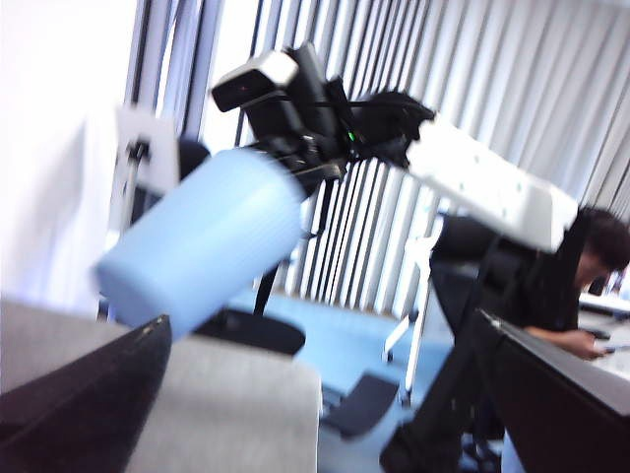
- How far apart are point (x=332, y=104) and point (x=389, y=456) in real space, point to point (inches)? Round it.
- 18 inches
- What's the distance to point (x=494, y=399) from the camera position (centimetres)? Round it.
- 12 centimetres
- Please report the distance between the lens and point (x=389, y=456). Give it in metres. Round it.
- 0.60 metres
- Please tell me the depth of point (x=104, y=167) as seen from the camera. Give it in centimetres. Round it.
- 150 centimetres
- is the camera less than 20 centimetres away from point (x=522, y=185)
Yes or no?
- No
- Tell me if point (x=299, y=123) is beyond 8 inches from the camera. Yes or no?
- Yes
